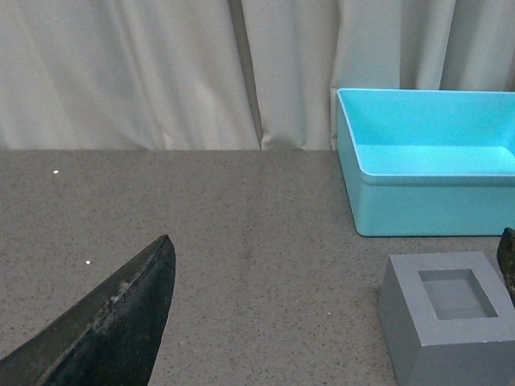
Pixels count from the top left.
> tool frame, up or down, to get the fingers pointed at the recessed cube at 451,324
down
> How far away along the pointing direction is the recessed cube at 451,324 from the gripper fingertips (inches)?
4.6 in
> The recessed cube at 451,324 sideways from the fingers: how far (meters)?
right 0.109 m
